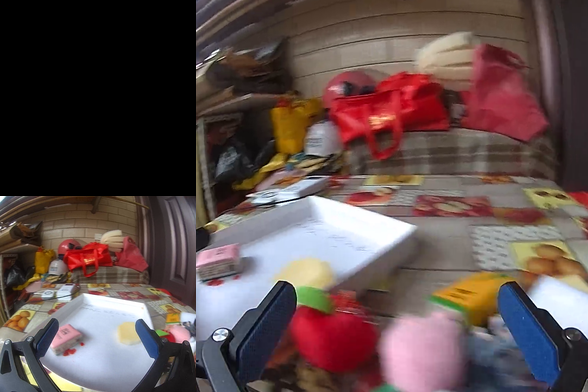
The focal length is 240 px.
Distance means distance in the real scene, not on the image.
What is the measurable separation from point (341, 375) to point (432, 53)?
0.930 meters

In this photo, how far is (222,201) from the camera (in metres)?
1.053

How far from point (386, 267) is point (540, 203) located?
15.17 inches

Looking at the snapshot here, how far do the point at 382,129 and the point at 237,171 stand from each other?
732 mm

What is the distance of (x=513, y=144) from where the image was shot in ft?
2.267

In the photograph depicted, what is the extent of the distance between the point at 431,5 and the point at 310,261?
4.088ft

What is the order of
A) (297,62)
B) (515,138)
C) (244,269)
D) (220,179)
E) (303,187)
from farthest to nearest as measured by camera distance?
(297,62) → (220,179) → (515,138) → (303,187) → (244,269)

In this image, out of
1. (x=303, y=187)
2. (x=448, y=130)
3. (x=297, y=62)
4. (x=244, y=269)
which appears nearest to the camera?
(x=244, y=269)

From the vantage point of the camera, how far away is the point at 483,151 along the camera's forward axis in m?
0.742

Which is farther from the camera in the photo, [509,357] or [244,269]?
[244,269]

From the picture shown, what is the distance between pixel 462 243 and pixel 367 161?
59.1 cm

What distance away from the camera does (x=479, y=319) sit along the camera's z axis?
0.169 meters

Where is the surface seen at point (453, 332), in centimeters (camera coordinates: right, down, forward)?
(4.3, 9.6, 14.8)

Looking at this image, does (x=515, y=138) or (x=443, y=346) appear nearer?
(x=443, y=346)

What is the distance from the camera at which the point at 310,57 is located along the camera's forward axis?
43.66 inches

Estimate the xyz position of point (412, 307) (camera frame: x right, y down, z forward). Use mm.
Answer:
(21, 114, 229)

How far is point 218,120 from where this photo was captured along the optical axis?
973 millimetres

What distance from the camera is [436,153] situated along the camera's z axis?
2.619 feet

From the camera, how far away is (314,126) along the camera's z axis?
1.006 meters

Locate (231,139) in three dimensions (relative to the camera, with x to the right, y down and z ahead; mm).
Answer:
(-811, -297, 1006)

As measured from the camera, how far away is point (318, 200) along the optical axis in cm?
44.9

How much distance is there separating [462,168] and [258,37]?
145.1 centimetres

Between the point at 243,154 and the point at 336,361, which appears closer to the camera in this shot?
the point at 336,361
